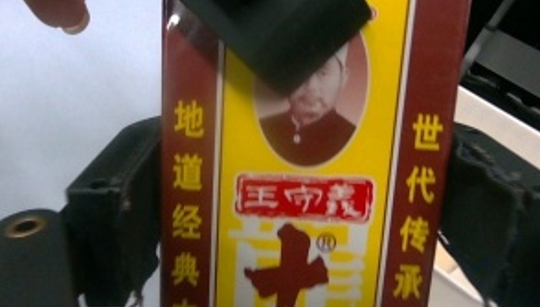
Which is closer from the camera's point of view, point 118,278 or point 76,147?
point 118,278

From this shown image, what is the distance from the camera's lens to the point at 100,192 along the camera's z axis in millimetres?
61

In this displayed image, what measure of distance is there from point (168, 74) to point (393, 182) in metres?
0.05

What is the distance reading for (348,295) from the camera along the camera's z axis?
78 mm

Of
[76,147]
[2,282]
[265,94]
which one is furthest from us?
[76,147]

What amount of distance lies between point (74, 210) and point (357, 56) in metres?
0.05

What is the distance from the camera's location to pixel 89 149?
0.963ft

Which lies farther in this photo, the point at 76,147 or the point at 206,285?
the point at 76,147

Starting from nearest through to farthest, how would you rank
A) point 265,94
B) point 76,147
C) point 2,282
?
point 2,282, point 265,94, point 76,147

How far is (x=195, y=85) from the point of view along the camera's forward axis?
0.07 meters

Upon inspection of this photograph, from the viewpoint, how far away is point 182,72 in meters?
0.07

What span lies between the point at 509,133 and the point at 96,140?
0.32 m

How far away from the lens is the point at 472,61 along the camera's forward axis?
1708mm

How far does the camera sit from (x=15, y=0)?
40.1 centimetres

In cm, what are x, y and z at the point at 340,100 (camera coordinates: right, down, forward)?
(1.3, -1.0, 7.2)

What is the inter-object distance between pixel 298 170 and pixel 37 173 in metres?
0.25

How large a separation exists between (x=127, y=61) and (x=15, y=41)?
0.336 ft

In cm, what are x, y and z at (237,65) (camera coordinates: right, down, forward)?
(-0.6, -1.6, 7.0)

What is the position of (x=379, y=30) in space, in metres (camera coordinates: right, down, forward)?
(0.019, -0.022, 0.070)

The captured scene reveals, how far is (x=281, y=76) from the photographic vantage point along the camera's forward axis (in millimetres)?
70

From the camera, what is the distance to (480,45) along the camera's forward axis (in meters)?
1.69

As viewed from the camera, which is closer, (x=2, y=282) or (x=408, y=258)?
(x=2, y=282)

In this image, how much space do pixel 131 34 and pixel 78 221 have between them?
400 mm
